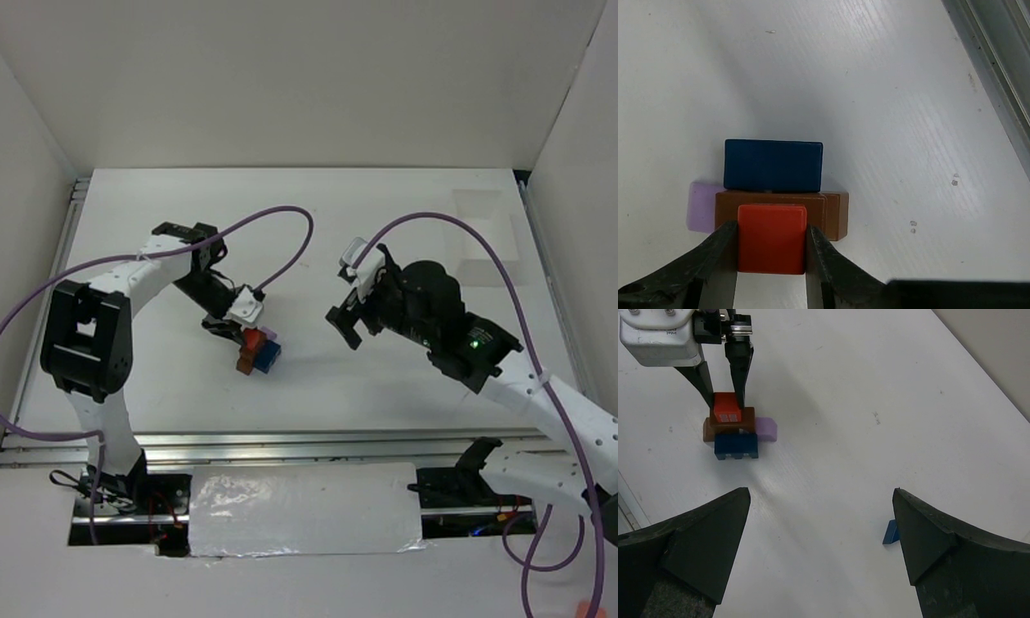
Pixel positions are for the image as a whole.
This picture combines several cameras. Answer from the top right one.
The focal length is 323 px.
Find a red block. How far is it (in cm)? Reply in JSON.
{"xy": [772, 238], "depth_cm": 13.9}
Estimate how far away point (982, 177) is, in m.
0.216
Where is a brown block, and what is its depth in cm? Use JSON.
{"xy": [832, 212], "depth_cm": 19.2}
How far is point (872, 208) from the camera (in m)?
0.221
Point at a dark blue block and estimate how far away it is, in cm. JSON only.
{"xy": [773, 164], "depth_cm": 19.3}
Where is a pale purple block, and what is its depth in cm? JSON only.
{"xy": [701, 206], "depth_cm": 20.5}
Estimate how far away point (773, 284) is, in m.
0.227
